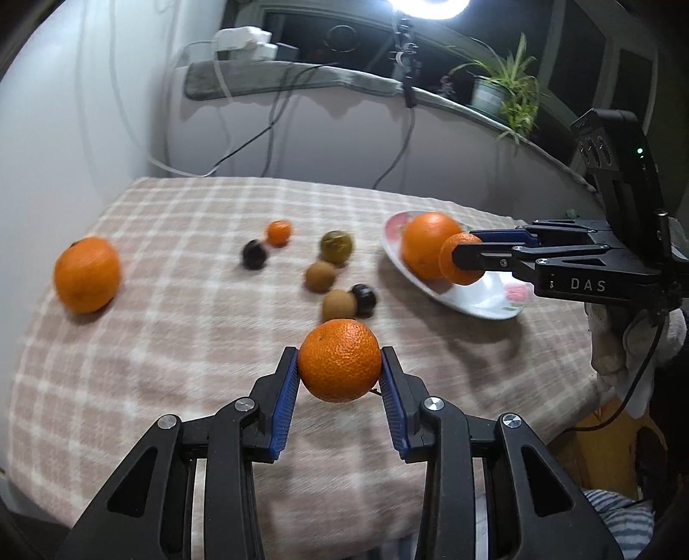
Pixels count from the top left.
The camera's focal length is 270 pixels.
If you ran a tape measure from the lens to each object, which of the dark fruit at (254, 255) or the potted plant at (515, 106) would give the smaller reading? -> the dark fruit
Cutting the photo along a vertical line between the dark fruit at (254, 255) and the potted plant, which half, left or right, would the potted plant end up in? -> right
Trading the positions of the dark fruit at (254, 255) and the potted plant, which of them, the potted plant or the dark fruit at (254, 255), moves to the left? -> the potted plant
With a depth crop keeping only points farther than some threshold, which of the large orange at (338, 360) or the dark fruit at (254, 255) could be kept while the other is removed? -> the dark fruit
